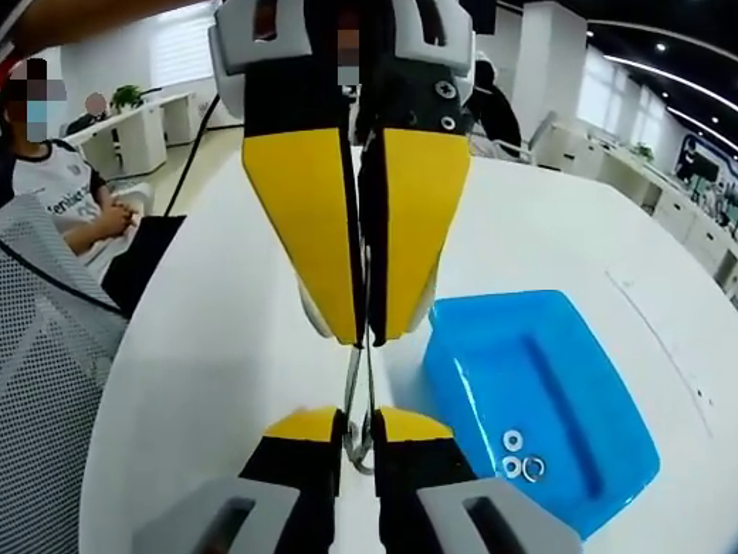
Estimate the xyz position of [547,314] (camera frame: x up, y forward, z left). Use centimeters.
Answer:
(-3.0, 20.6, -14.1)

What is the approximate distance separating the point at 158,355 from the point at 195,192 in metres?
2.399

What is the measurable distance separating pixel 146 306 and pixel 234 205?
199 millimetres

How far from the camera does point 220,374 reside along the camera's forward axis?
0.185 meters

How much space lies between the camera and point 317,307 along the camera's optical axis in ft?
0.197

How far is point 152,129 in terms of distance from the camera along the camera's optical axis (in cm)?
233.2

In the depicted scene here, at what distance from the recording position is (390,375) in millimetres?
201

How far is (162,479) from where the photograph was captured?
0.117 m

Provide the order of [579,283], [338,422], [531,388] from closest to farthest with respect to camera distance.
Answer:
[338,422], [531,388], [579,283]

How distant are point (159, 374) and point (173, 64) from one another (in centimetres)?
487.6

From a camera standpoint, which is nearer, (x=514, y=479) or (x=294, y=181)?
(x=294, y=181)

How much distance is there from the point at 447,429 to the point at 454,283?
21.3 cm

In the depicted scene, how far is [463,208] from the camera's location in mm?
418

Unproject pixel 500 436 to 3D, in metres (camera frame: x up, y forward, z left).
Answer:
(-0.104, 0.163, -0.086)

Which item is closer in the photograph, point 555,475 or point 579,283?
point 555,475

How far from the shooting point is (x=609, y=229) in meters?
0.452

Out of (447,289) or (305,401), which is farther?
(447,289)

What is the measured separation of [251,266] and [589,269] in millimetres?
421

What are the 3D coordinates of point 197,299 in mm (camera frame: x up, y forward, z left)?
(-20, 236, 152)

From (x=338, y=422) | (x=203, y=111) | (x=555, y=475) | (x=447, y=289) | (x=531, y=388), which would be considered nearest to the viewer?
(x=338, y=422)

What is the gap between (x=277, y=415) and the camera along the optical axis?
0.169m

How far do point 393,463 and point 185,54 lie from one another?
16.235 feet

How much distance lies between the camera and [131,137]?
218.6 cm
